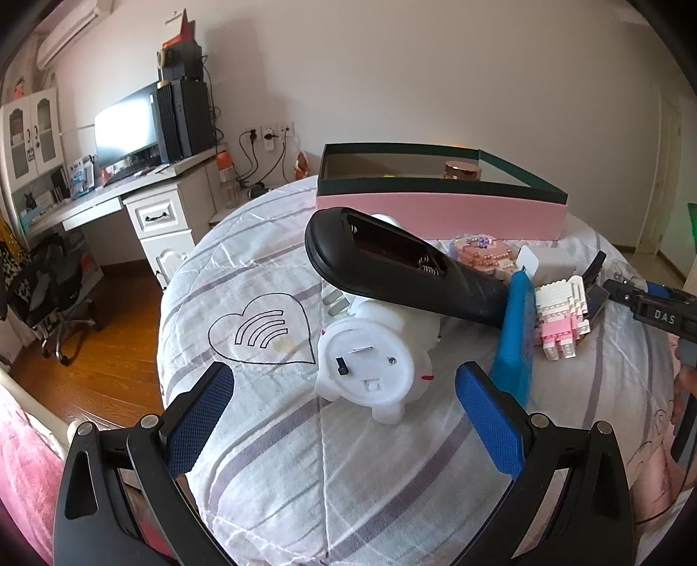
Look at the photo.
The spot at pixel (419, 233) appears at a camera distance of twenty-three centimetres.
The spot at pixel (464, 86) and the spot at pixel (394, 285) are one hundred fifty-one centimetres apart.
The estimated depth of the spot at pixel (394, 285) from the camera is ten centimetres.
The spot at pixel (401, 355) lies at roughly nine centimetres from the camera.
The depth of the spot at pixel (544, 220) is twenty-two centimetres.
